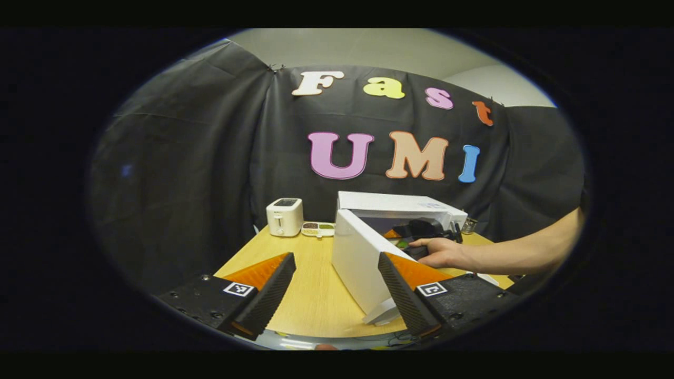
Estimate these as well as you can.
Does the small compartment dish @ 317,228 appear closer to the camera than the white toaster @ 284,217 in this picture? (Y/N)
N
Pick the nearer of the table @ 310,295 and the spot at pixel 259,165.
the table @ 310,295
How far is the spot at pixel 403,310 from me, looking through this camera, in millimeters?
~79 mm
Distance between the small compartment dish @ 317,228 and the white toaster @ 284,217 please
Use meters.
~0.201 m
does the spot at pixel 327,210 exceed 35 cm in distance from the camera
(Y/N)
Y
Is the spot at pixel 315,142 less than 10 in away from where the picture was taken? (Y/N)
N
